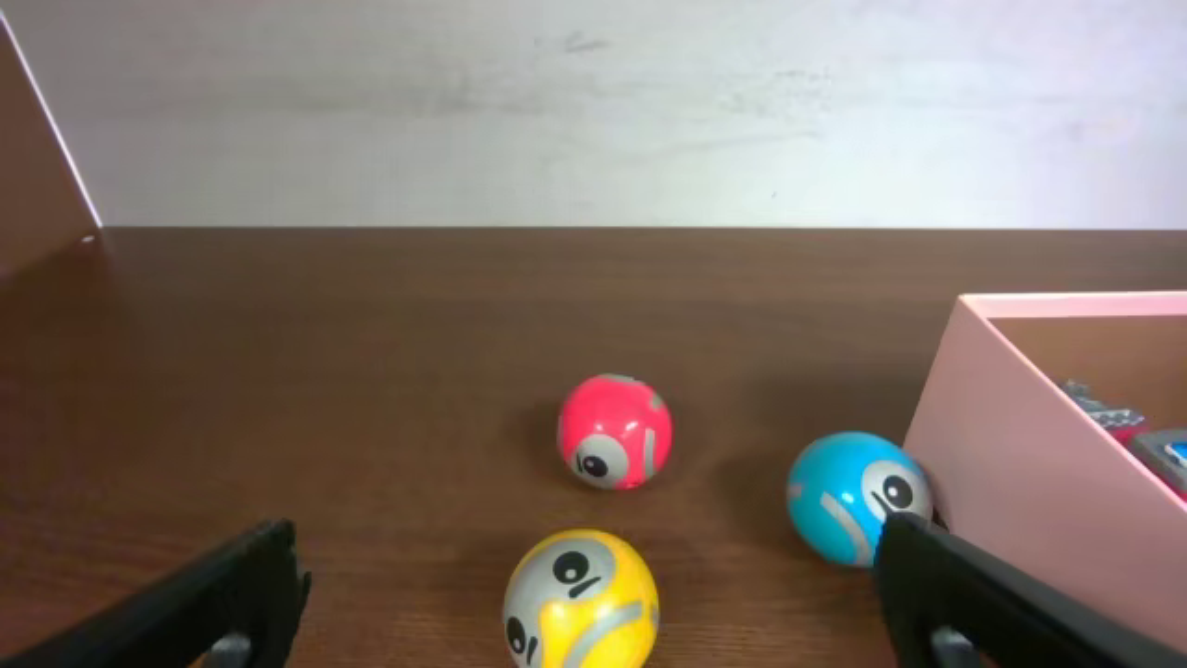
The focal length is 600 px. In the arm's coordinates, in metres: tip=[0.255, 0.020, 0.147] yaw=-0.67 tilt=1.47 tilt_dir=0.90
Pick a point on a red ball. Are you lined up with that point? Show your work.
Red ball: pixel (616, 420)
Going straight down, the gripper lands: below the image
Offset right in the image ~ 0.009 m
Offset up in the image ~ 0.161 m
Image right, in the arm's axes = (cos(yaw), sin(yaw)) = (cos(-0.67), sin(-0.67)) = (0.784, -0.621)
Image up, in the arm's axes = (-sin(yaw), cos(yaw)) = (0.621, 0.784)
Move = offset right * image right + offset up * image up = 0.009 * (0.784, -0.621) + 0.161 * (0.621, 0.784) = (0.107, 0.121) m
New position = tip + move = (0.255, 0.020) + (0.107, 0.121) = (0.362, 0.141) m
Length of the move = sqrt(0.107**2 + 0.121**2) = 0.162 m
Lined up (within 0.02 m)? 0.162 >= 0.02, so no
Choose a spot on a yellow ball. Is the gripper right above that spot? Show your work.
Yellow ball: pixel (583, 596)
Going straight down, the gripper lands: below the image
Offset right in the image ~ -0.004 m
Offset up in the image ~ 0.062 m
Image right, in the arm's axes = (cos(yaw), sin(yaw)) = (cos(-0.67), sin(-0.67)) = (0.784, -0.621)
Image up, in the arm's axes = (-sin(yaw), cos(yaw)) = (0.621, 0.784)
Move = offset right * image right + offset up * image up = -0.004 * (0.784, -0.621) + 0.062 * (0.621, 0.784) = (0.035, 0.051) m
New position = tip + move = (0.255, 0.020) + (0.035, 0.051) = (0.290, 0.071) m
Length of the move = sqrt(0.035**2 + 0.051**2) = 0.062 m
Lined up (within 0.02 m)? 0.062 >= 0.02, so no
